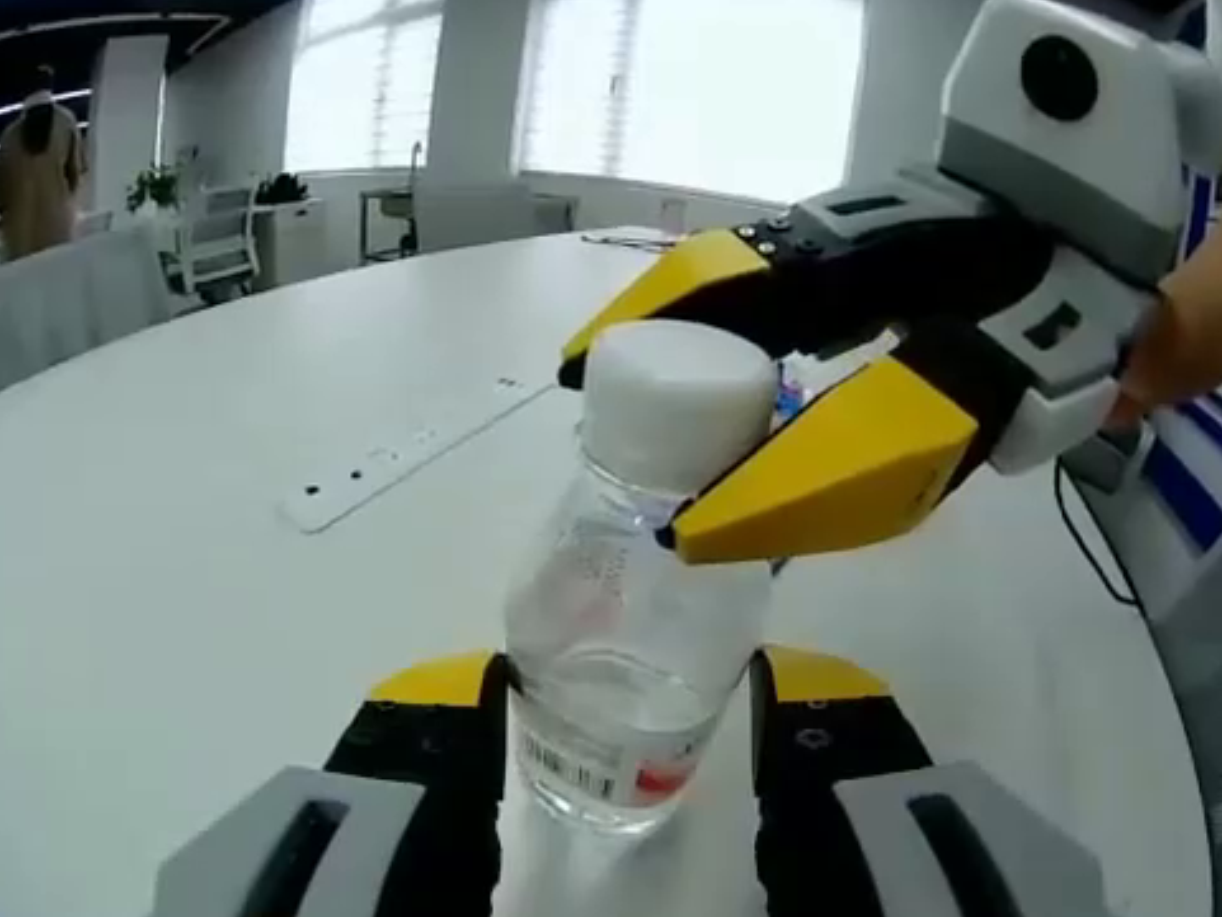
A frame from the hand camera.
The white cap @ (679, 392): how wide? Roughly is fine. -> 3 cm.
From where this photo was taken, how far away is the white cap @ (679, 392)? Roughly is fine. -> 8 cm.
How far off is the bottle @ (633, 641) from the white cap @ (679, 392)? Roughly is fine. -> 5 cm.
How far away does the bottle sit from the point where this was shot? Roughly is fine. -> 9 cm.
